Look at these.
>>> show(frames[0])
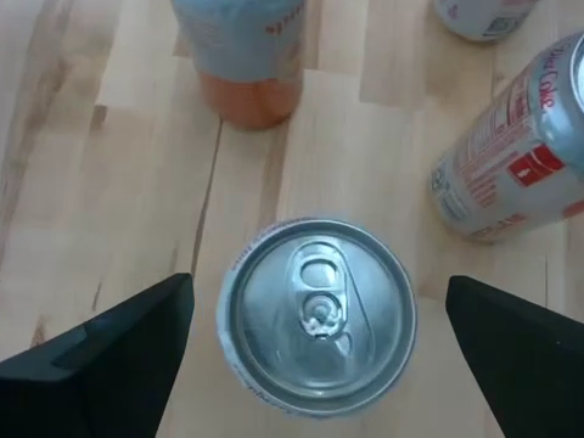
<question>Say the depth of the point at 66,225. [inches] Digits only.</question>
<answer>9.5</answer>
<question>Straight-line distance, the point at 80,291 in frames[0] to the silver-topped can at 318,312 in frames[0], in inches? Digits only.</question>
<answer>7.0</answer>
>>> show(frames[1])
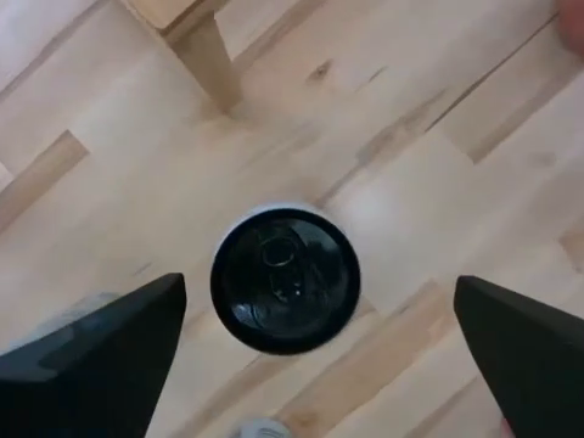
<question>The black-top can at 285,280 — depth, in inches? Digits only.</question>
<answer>5.6</answer>
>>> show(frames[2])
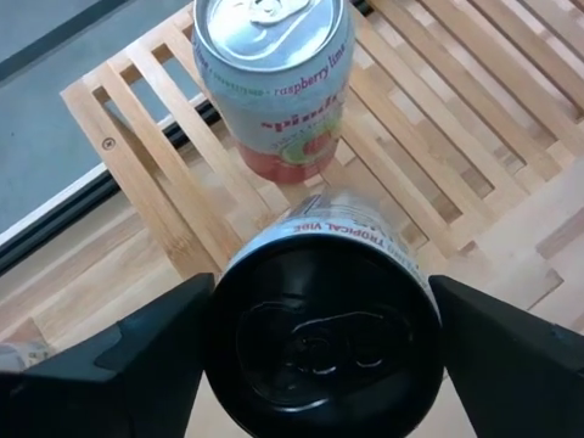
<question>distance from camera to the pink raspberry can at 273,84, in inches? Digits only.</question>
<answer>5.5</answer>
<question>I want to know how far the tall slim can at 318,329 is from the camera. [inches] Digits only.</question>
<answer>3.5</answer>
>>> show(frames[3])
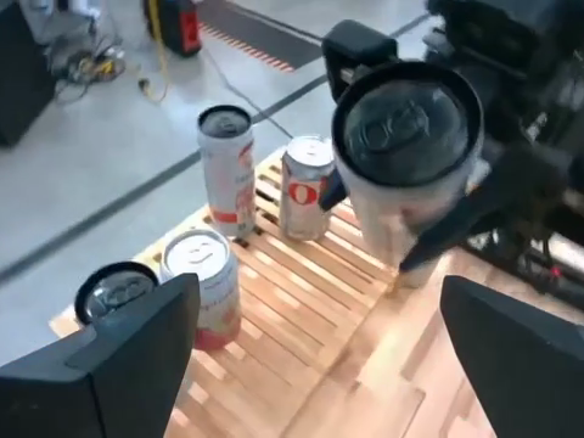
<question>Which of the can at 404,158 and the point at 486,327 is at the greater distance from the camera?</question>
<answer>can at 404,158</answer>
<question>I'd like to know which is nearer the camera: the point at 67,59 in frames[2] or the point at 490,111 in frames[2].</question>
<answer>point at 490,111 in frames[2]</answer>
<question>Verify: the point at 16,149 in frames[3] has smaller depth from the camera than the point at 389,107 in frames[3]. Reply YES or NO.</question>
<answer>NO.</answer>
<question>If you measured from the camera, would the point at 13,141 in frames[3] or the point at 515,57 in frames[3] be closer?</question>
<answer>point at 515,57 in frames[3]</answer>
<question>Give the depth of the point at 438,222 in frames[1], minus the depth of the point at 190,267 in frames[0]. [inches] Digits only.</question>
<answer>2.5</answer>
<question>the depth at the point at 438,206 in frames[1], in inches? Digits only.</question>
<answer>11.7</answer>
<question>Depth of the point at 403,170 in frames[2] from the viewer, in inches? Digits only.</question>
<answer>10.0</answer>
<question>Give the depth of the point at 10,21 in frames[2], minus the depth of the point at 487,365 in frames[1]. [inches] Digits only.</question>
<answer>54.8</answer>
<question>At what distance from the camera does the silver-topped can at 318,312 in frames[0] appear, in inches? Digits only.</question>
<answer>4.5</answer>
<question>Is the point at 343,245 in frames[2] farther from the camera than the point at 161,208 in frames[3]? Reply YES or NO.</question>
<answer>NO.</answer>
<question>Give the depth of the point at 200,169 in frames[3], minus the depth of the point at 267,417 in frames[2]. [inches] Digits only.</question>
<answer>78.6</answer>
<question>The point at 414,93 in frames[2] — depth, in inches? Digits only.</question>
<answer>10.3</answer>
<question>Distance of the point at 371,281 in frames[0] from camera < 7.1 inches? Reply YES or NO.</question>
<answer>YES.</answer>
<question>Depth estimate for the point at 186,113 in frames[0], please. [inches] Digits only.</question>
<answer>10.2</answer>
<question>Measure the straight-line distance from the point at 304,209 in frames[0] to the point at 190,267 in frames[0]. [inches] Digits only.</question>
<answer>3.0</answer>
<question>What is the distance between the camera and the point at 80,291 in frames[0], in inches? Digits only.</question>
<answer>9.1</answer>
